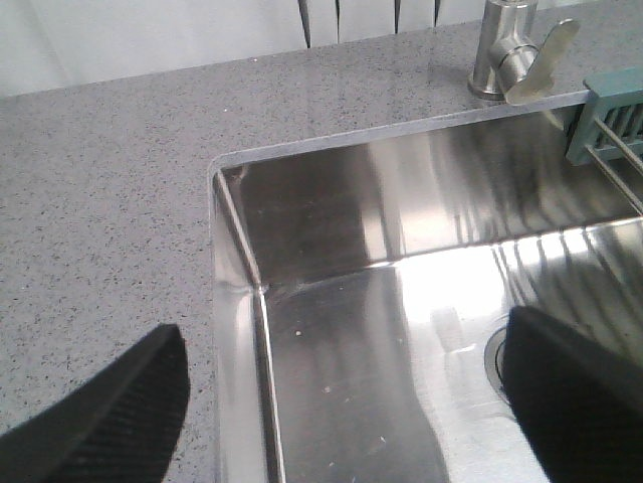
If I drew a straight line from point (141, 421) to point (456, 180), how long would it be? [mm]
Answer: roughly 487 mm
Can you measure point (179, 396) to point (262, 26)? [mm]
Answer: roughly 509 mm
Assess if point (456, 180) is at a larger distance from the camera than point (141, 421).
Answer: yes
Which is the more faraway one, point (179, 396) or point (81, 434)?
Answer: point (179, 396)
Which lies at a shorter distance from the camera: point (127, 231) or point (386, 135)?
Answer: point (127, 231)
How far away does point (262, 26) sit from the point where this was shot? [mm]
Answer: roughly 551 mm
